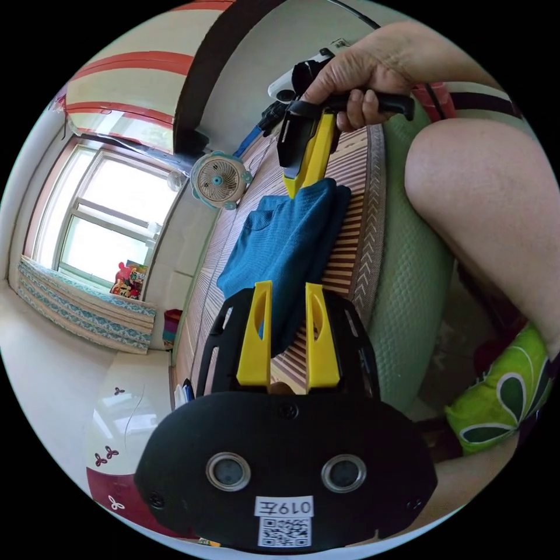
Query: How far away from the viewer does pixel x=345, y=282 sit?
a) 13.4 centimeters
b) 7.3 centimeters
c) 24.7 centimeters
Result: c
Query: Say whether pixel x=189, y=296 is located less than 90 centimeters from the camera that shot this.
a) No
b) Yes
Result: a
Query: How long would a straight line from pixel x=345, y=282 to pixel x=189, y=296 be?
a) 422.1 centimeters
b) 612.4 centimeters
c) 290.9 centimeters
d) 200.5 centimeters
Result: d
